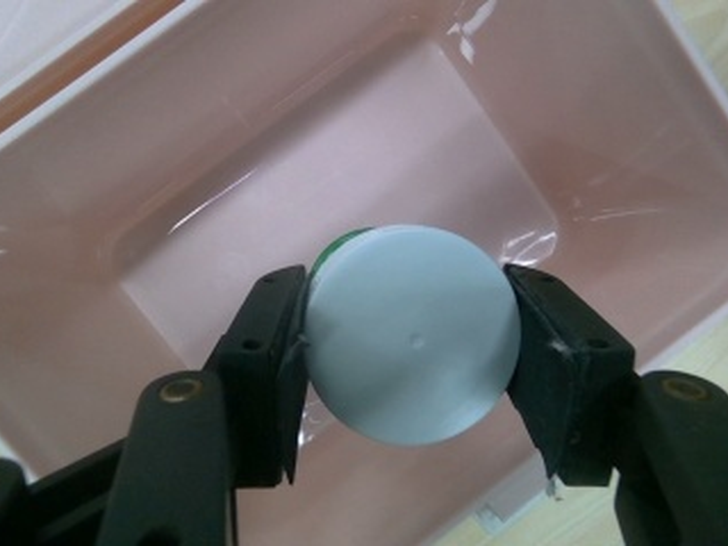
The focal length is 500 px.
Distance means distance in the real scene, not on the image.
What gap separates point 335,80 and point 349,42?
0.02m

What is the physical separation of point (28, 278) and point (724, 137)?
0.790 feet

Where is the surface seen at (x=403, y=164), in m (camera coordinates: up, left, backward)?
(0.056, -0.021, -0.257)

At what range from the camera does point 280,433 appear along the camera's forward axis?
75 mm

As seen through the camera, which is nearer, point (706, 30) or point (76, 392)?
point (76, 392)

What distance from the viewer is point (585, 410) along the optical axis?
74mm

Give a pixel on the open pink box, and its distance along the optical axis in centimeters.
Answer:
(23, 228), 17.0 centimeters

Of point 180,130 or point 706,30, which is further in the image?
point 706,30

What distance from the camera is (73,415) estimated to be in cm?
15.8

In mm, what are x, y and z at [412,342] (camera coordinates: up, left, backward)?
(-13, -9, -90)

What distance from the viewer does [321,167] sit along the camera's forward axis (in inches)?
9.92

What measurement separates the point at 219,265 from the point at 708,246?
0.21 metres

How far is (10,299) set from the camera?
166 millimetres

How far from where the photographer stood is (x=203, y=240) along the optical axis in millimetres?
248

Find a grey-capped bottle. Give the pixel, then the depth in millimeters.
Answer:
(408, 331), 90 millimeters

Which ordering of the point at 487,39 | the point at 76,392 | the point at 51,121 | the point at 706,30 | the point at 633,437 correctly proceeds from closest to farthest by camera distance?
1. the point at 633,437
2. the point at 51,121
3. the point at 76,392
4. the point at 487,39
5. the point at 706,30

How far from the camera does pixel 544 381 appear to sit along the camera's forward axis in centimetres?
8.2

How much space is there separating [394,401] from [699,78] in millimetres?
136

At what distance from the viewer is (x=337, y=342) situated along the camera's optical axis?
0.294 ft
